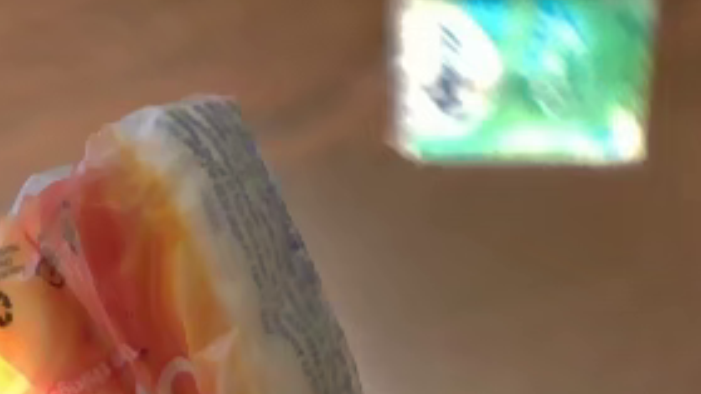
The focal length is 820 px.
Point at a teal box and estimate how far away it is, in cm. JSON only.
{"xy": [523, 51], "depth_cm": 24.4}
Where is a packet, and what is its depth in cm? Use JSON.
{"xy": [227, 370], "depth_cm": 8.7}
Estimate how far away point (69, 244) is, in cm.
11.2
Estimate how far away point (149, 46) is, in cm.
26.9
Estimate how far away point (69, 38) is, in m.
0.268
